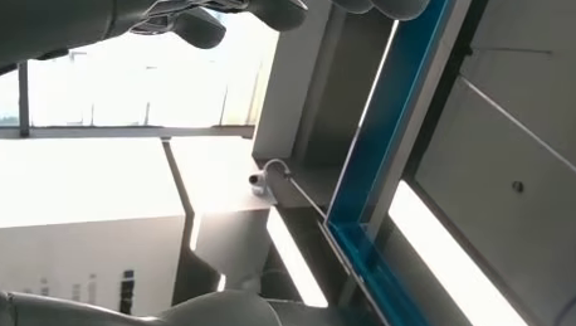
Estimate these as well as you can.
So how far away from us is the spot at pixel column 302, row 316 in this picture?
2.06 m

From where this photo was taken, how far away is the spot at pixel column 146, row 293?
3.31 m

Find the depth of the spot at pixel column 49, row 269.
2.98 m

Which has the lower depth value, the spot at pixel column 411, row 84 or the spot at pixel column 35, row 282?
the spot at pixel column 411, row 84

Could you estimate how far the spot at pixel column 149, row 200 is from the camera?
3.14 m

